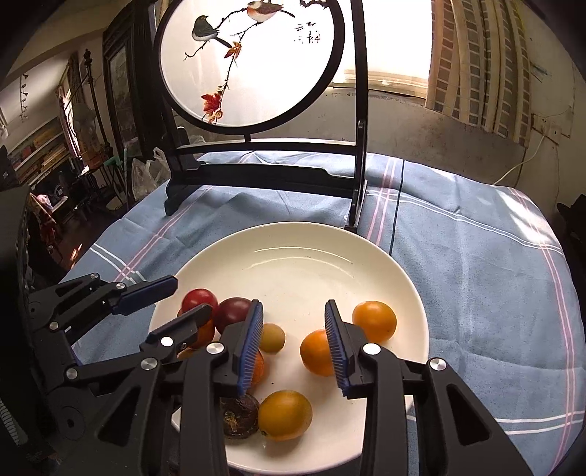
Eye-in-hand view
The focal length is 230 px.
Who's farther from the camera here, the small yellow-green fruit at 271,338 or the blue striped cloth at 476,256?

The blue striped cloth

Who's farther from the camera here, the dark brown fruit at 238,417 or the dark red fruit at 234,314?

The dark red fruit

Who's farther from the camera here, the spot at 205,217 or the spot at 347,228?

The spot at 205,217

Who's farther from the camera here, the round bird screen at 253,62 or the spot at 171,125?

The spot at 171,125

Who's farther from the camera here, the spot at 118,135 or the spot at 202,102?

The spot at 118,135

The round bird screen at 253,62 is how far from the dark brown fruit at 238,417?

15.0 inches

Give the depth of the spot at 174,82 relative to the camera.

9.8 inches

